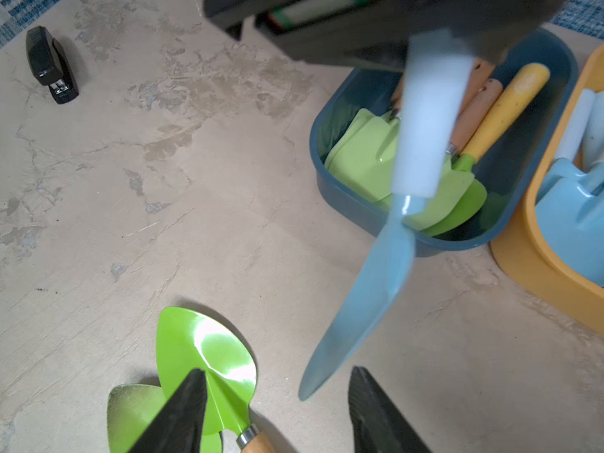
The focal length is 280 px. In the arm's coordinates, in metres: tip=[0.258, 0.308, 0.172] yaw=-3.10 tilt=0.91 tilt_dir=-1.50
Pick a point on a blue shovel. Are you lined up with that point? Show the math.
Blue shovel: at (598, 239)
Where the gripper would land if it went straight down: (283, 381)
Error right in the image ≈ 0.255 m
Error up in the image ≈ 0.100 m
Image right, in the arm's axes = (cos(yaw), sin(yaw)) = (cos(-3.10), sin(-3.10)) = (-0.999, -0.042)
Image up, in the arm's axes = (-sin(yaw), cos(yaw)) = (0.042, -0.999)
Move = error right · image right + error up · image up = 0.255 · (-0.999, -0.042) + 0.100 · (0.042, -0.999) = (-0.251, -0.111) m
Target = tip + move = (0.258, 0.308) + (-0.251, -0.111) = (0.007, 0.197) m
Length of the move = √((-0.251)² + (-0.111)²) = 0.274 m
Lined up (within 0.02 m)? 0.274 ≥ 0.02, so no
